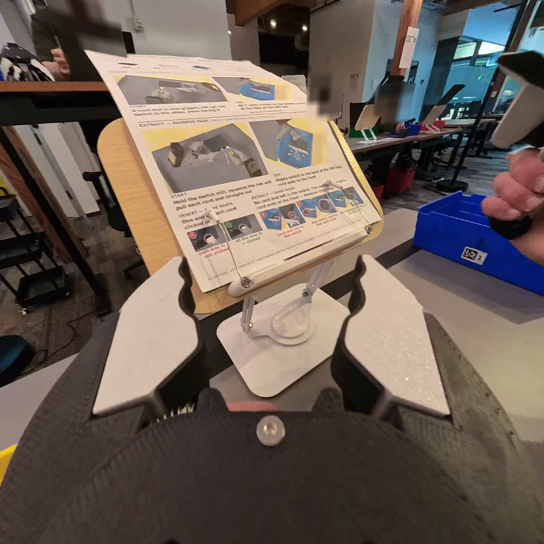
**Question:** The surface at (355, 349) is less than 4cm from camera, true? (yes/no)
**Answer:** No.

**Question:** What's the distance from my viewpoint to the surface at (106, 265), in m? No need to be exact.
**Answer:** 2.05m.

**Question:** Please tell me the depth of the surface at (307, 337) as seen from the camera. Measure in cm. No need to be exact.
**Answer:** 38cm.

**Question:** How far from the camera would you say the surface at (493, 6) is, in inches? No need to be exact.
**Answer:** 195in.

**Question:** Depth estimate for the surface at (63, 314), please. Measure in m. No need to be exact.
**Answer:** 1.55m.

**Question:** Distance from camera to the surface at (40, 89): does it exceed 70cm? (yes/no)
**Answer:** Yes.

